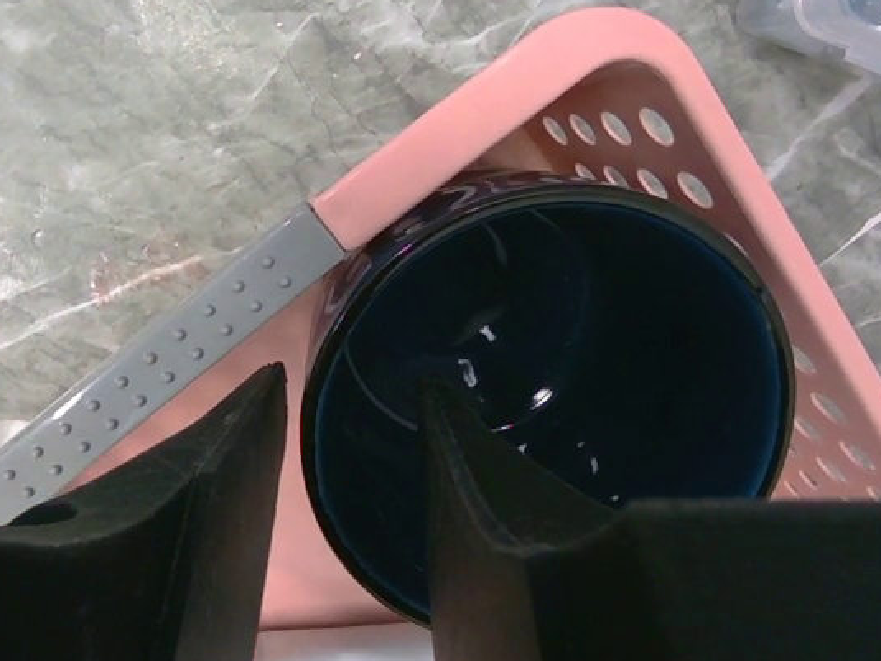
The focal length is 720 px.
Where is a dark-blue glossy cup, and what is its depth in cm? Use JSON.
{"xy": [549, 289], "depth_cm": 19.2}
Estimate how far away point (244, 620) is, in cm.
11.1
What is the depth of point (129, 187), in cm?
19.2
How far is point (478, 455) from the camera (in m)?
0.096
